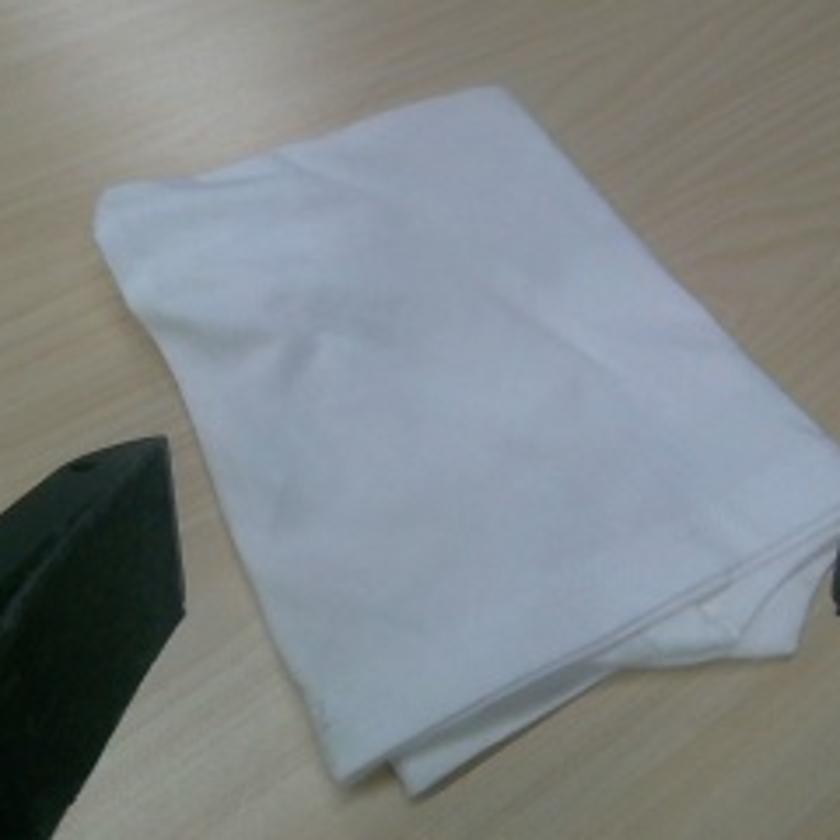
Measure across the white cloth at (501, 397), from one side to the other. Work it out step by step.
True span ~ 16.9 cm
Edges: (230, 516), (702, 310)
Span in pixels = sqrt((702 - 230)**2 + (516 - 310)**2) = 515 px
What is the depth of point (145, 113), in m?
0.318
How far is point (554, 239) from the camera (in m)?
0.279
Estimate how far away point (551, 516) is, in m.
0.215
